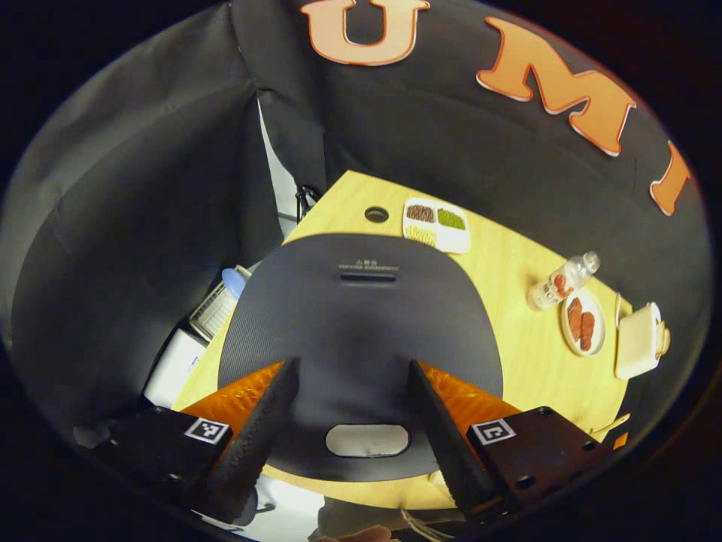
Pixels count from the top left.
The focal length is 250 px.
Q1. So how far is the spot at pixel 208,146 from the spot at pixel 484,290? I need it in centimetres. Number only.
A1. 85.4

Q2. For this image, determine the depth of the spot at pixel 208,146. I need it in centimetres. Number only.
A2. 52.6

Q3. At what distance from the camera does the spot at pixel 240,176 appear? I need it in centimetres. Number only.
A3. 76.6

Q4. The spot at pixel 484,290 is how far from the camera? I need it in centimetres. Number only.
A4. 44.0

